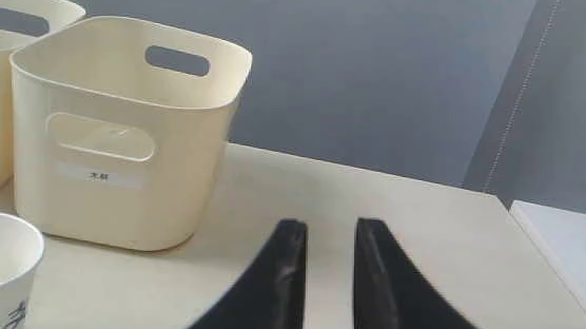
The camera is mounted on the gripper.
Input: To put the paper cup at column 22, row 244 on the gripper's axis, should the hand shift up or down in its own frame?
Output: down
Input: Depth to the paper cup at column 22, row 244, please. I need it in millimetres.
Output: 325 mm
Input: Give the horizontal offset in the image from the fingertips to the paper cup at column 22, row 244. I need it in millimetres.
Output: 192 mm left
